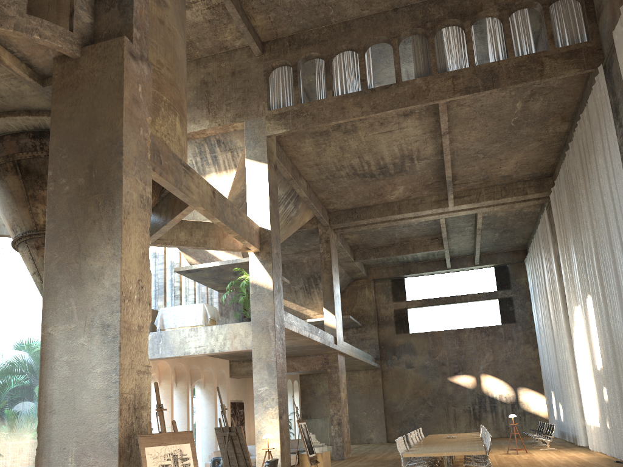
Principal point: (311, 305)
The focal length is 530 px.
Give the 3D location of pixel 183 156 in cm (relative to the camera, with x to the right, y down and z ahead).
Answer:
(-243, -283, 1013)

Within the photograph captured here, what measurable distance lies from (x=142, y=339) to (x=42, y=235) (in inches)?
154

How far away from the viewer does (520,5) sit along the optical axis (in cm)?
1271

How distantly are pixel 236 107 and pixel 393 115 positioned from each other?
165 inches

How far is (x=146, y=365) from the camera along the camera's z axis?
21.1ft

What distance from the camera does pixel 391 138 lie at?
51.0ft

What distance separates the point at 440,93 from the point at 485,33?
682cm

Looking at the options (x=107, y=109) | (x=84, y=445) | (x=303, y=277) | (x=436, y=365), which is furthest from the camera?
(x=436, y=365)

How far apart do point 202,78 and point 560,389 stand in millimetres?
17032

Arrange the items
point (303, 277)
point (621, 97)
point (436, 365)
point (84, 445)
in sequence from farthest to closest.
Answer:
point (436, 365), point (303, 277), point (621, 97), point (84, 445)

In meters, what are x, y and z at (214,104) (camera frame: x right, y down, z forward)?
(-2.63, -5.45, 14.49)

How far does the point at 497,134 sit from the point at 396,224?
241 inches

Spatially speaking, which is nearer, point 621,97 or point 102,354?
point 102,354

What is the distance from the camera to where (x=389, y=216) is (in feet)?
66.3

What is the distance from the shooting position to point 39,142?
8.60 meters

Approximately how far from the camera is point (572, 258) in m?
16.4

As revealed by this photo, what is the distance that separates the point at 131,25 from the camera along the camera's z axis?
7011 mm

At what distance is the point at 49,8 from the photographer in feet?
28.1

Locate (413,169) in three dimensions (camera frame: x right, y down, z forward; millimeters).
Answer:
(3354, -4492, 17598)

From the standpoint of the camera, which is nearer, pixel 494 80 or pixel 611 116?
pixel 611 116

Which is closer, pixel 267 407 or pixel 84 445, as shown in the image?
pixel 84 445

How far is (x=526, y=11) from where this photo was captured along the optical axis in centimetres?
1288

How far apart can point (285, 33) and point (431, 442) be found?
451 inches
